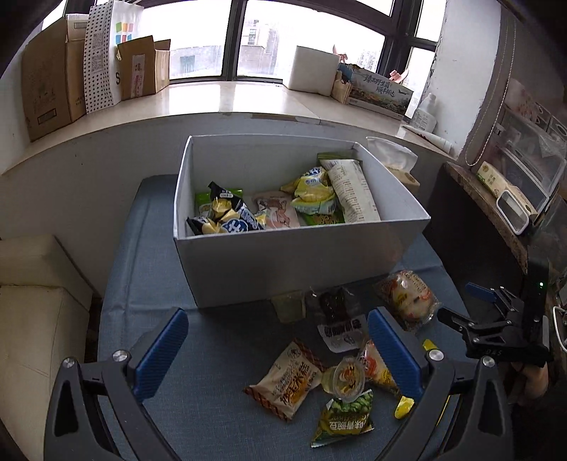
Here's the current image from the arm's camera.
Input: If you stretched a string from the white sachet at pixel 342,333 straight to the beige packet at pixel 287,383, how long would it be?
Output: 9.4 centimetres
Input: farther from camera: the round cake packet at pixel 408,294 or the beige packet at pixel 287,383?
Output: the round cake packet
Input: Is the green packet at pixel 344,418 in excess of 8.1 centimetres from the lens? Answer yes or no.
Output: yes
Input: How far is the point at 313,182 from where the picture was taken?
Output: 31.6 centimetres
Input: Checking: how far is the green packet at pixel 344,418 from the round cake packet at pixel 408,294?
Output: 19.3 centimetres
Input: From the camera's point of view, how much farther is the white sachet at pixel 342,333 than the open white box at pixel 301,255?
Output: 3.4 centimetres
Input: How far from the camera would you say the point at 194,260 is?
Output: 16.9 centimetres
Input: In the actual world, the open white box at pixel 301,255 is how far from the jelly cup at pixel 346,379?
Output: 12.9 centimetres
